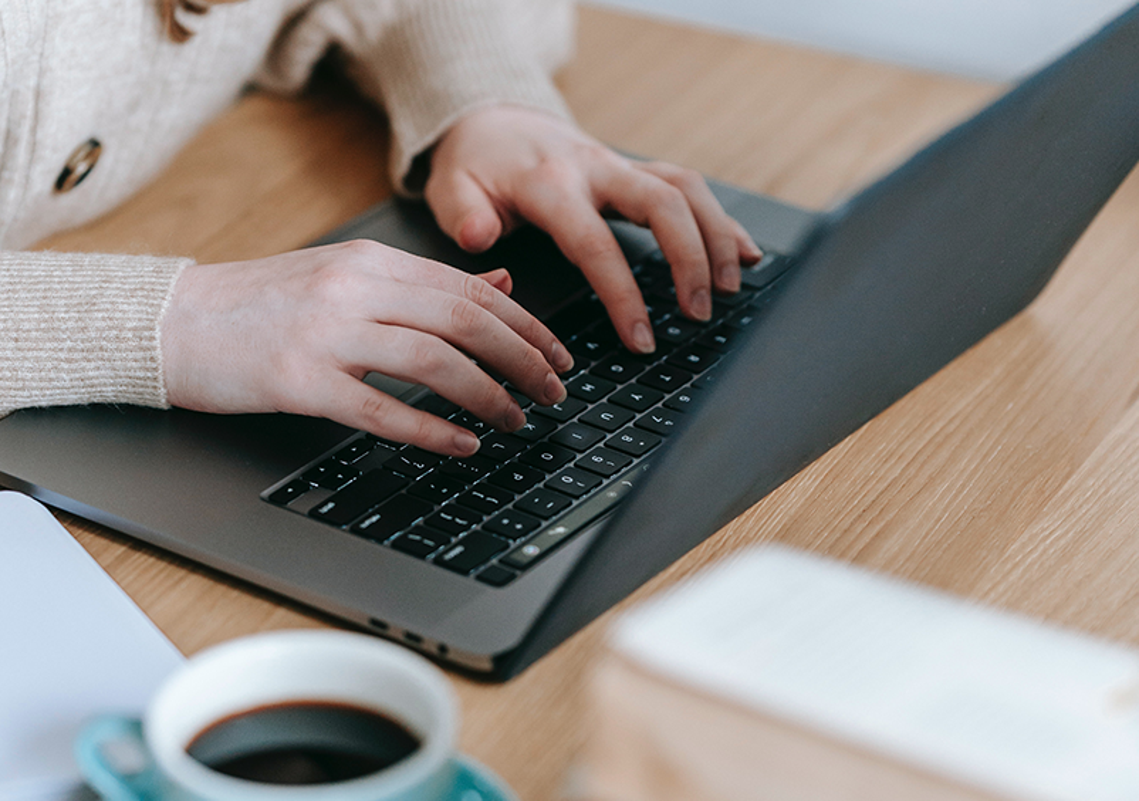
**Let me know the depth of the laptop keyboard. [cm]**
71.8 cm

**Estimate the depth separation of the point at (977, 442) relative to the black coffee located at (303, 744). [cm]**
21.8 cm

**Tell me how far it is between the black coffee located at (303, 744) and the laptop keyboard located at (534, 458). [cm]**
20.0 cm

**The point at (1115, 536) is how far from the camera in cm?**
71.1 cm

**Distance of the point at (1023, 413) from the lens in cm?**
78.5 cm

